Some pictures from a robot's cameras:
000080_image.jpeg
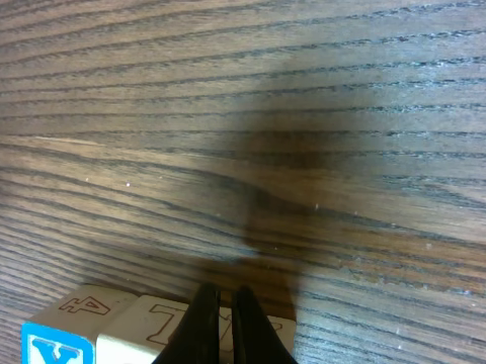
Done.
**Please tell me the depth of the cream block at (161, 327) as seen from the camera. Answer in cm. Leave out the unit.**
11.0

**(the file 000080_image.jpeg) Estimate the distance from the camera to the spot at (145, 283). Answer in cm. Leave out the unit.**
13.1

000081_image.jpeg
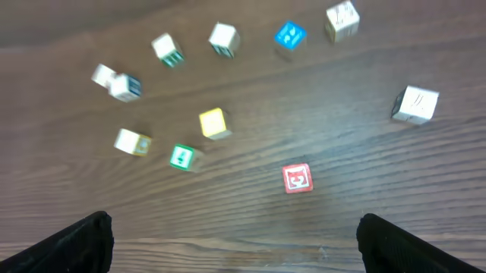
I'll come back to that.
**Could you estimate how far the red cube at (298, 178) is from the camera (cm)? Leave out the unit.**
27.4

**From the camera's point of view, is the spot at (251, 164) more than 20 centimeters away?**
yes

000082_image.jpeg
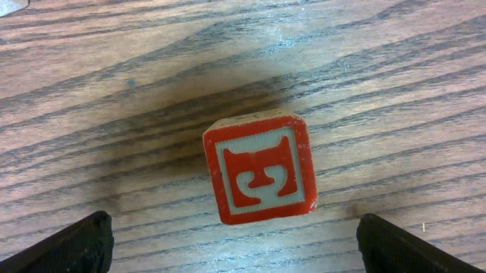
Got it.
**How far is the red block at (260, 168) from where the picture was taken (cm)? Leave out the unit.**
7.1

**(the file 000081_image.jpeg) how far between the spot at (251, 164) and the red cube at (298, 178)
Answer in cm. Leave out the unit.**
7.1

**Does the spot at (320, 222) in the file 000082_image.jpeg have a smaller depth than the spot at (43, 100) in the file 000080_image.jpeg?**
yes

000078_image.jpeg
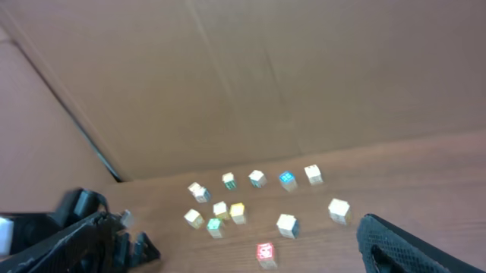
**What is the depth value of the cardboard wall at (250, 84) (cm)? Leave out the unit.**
66.2

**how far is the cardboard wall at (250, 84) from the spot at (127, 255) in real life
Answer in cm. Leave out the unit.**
49.0

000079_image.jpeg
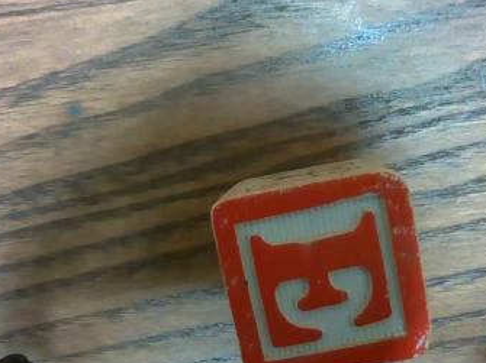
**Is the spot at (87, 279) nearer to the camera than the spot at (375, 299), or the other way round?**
spot at (375, 299)

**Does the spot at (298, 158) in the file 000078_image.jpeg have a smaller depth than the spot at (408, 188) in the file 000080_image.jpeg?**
no

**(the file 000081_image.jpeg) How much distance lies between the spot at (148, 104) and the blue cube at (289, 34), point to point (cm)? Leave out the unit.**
23.4

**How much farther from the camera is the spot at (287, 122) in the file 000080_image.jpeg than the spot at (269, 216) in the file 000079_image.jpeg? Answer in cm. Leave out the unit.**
3.9

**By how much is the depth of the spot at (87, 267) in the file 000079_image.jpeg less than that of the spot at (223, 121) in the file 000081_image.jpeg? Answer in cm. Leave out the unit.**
20.7

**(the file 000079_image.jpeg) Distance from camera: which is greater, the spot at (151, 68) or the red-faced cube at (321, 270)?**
spot at (151, 68)

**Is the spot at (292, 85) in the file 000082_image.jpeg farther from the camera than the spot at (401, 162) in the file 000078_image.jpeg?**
no

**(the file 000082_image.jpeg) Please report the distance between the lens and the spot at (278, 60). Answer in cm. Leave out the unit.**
9.6

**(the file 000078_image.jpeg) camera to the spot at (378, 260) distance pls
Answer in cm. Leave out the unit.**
8.4

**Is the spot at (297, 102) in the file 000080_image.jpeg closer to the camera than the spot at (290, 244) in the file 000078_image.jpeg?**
yes

